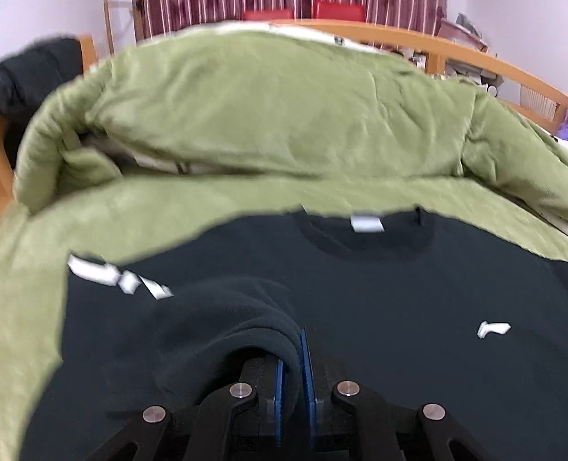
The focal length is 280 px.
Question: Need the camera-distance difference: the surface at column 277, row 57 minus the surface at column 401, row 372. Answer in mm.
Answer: 265

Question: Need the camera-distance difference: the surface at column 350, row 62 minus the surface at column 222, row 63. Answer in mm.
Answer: 88

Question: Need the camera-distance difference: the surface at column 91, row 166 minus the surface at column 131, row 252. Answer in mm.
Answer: 125

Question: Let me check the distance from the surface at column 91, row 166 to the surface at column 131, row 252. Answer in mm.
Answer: 272

